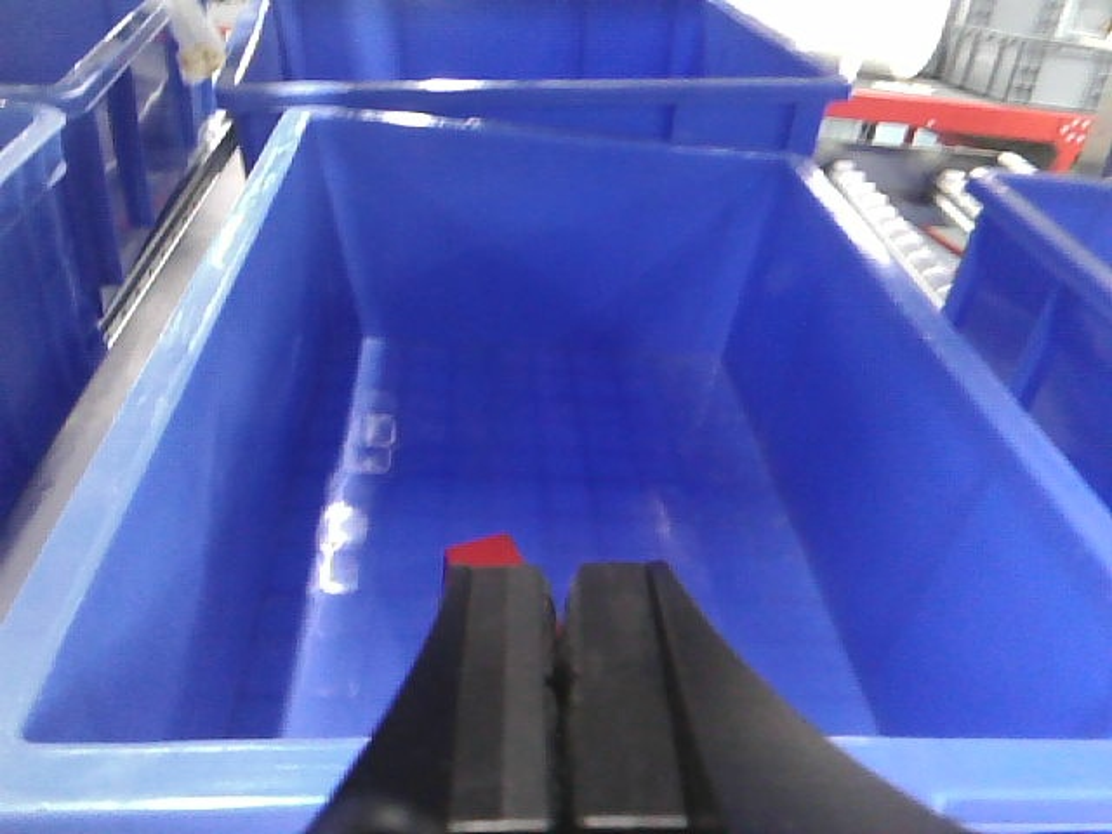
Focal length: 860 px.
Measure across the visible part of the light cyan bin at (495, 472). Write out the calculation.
Actual span ≈ 35.1 cm
Edge pixels: (87, 472), (1074, 472)
Span in pixels = 1074 - 87 = 987 px
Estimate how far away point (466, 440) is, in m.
0.568
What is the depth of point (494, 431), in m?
0.580
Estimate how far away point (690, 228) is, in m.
0.622
